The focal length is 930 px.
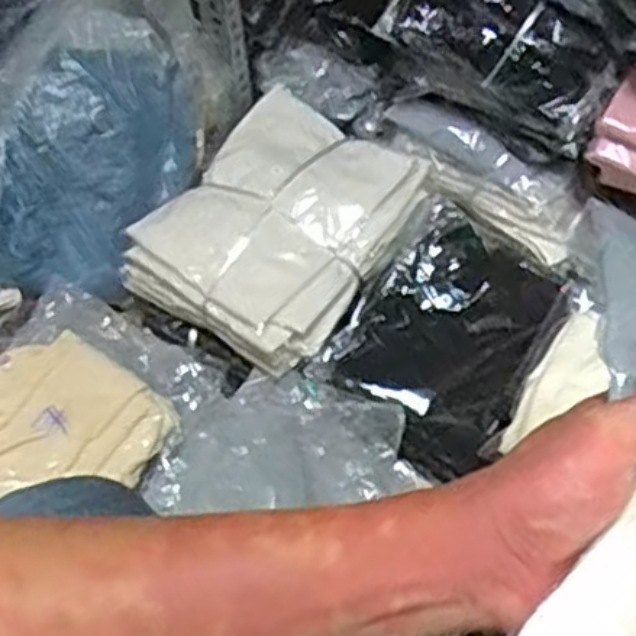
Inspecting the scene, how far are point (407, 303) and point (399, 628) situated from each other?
56.6 cm

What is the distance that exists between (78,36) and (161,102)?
0.114m

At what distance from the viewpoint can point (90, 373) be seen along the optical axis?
842 millimetres

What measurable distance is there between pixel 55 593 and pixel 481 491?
165 millimetres

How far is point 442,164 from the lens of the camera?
982 mm

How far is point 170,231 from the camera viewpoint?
0.952 meters

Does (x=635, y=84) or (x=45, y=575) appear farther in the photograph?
(x=635, y=84)

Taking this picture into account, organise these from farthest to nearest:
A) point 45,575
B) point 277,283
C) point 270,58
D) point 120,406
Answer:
point 270,58 → point 277,283 → point 120,406 → point 45,575

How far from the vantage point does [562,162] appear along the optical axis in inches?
36.90

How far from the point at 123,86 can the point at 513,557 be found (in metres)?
0.777

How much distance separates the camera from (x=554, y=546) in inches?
14.21

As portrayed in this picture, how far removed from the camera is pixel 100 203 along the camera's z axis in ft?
3.293

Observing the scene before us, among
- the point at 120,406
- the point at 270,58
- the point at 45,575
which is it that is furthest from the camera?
the point at 270,58

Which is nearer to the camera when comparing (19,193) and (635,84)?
(635,84)

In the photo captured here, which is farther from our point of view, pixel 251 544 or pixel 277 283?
pixel 277 283

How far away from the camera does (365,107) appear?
103.2 centimetres

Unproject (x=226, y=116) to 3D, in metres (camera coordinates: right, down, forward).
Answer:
(-0.106, -0.233, 1.053)

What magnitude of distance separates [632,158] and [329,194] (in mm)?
296

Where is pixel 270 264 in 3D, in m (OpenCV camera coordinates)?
(-0.048, -0.054, 0.927)

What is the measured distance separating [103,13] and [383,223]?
38.3 centimetres

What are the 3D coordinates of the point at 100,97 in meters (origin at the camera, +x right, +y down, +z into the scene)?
(-0.236, -0.239, 0.982)

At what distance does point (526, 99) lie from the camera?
890 millimetres

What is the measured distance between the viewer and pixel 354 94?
1026 mm
